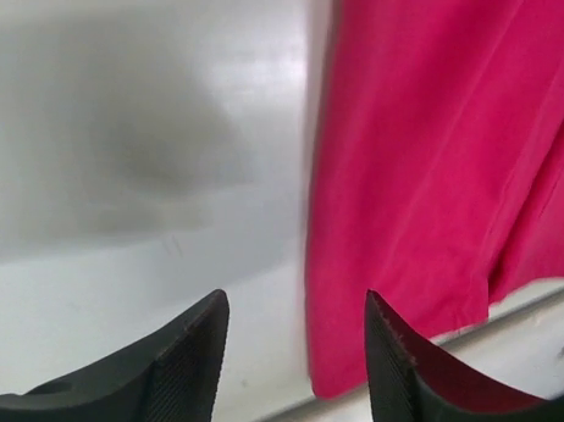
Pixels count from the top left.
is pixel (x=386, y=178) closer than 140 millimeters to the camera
nope

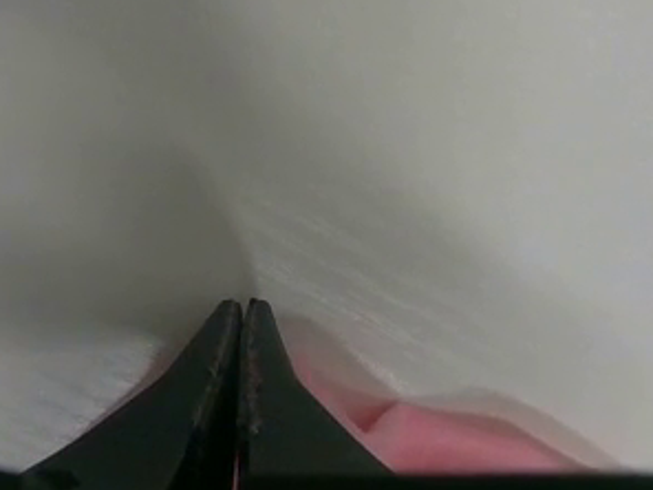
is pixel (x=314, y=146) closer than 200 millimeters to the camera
yep

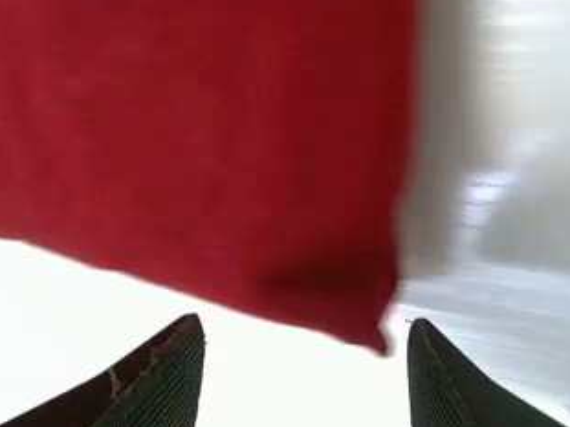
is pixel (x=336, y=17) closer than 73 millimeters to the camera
nope

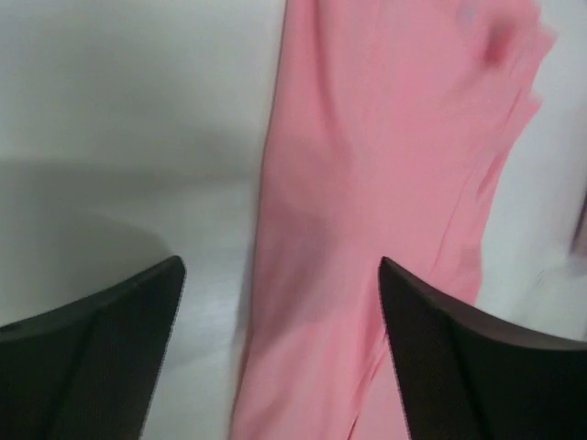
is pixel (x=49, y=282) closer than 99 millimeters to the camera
nope

